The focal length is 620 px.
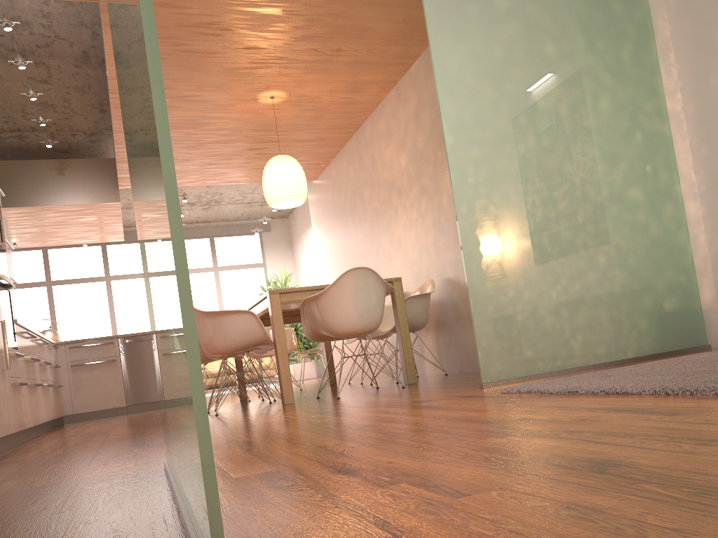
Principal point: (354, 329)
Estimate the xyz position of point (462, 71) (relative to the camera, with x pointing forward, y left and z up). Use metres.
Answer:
(3.33, -0.58, 1.38)

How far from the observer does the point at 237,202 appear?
11.3 metres

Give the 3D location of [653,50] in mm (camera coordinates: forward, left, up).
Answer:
(3795, -1837, 1712)

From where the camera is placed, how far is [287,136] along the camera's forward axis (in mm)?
6844

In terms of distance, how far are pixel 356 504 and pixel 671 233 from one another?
3357 mm

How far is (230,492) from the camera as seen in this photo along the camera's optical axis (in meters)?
1.35

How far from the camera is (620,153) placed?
11.9 ft

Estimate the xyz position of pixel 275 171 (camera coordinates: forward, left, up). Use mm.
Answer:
(5584, 714, 1419)

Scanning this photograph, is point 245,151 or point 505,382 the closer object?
point 505,382

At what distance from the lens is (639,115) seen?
371 cm

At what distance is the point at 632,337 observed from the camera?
11.6 feet

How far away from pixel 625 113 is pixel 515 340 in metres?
1.59

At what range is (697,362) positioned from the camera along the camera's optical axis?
265cm

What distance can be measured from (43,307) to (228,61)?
8088mm

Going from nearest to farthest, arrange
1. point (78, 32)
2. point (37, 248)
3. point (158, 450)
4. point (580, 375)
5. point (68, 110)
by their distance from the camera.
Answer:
point (158, 450) < point (580, 375) < point (78, 32) < point (68, 110) < point (37, 248)

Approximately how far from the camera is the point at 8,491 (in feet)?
6.23

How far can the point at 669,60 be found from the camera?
389 cm

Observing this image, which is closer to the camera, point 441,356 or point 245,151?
point 441,356

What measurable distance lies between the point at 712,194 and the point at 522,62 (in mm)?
1447

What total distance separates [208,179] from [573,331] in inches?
229

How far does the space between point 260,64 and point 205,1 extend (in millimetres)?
987

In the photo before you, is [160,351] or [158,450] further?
[158,450]

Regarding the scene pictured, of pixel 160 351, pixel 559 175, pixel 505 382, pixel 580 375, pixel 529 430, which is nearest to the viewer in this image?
pixel 160 351
